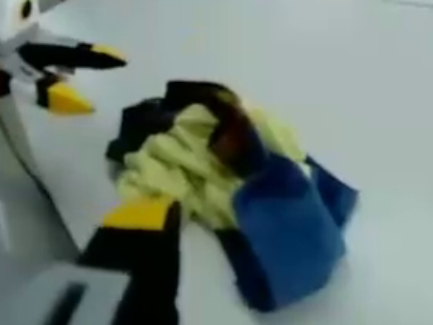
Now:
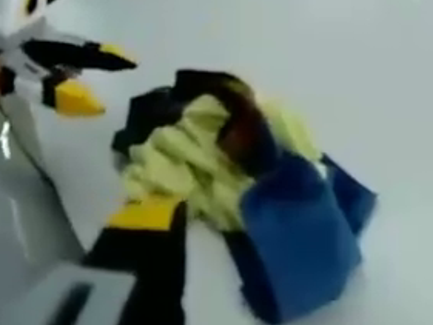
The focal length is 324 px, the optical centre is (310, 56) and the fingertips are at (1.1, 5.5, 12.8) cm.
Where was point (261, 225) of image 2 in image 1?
[252, 221]
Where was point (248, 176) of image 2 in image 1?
[238, 177]
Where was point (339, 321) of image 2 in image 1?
[328, 308]
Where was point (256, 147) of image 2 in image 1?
[245, 150]
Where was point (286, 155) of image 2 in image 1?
[273, 156]
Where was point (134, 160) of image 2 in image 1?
[129, 167]
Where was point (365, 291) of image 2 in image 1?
[350, 281]
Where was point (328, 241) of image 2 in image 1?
[315, 234]
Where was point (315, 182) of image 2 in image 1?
[299, 180]
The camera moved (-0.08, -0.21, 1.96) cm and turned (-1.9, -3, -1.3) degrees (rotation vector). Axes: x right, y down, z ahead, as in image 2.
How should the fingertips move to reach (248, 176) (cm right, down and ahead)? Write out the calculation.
Match in image 1: (238, 177)
Lens distortion: too large to triangulate
Estimated depth ≈ 22.3 cm
Right of the camera ≈ -4.5 cm
Down from the camera ≈ 8.8 cm
Offset = (right, down, depth) − fingertips = (-4.5, 8.8, 22.3) − (1.1, 5.5, 12.8) = (-5.6, 3.3, 9.5) cm
Between the fingers? no
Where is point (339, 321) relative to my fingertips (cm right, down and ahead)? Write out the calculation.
Match in image 1: (328, 308)
Lens distortion: too large to triangulate
Estimated depth ≈ 14.9 cm
Right of the camera ≈ 1.8 cm
Down from the camera ≈ 16.2 cm
Offset = (right, down, depth) − fingertips = (1.8, 16.2, 14.9) − (1.1, 5.5, 12.8) = (0.7, 10.7, 2.1) cm
Between the fingers? no
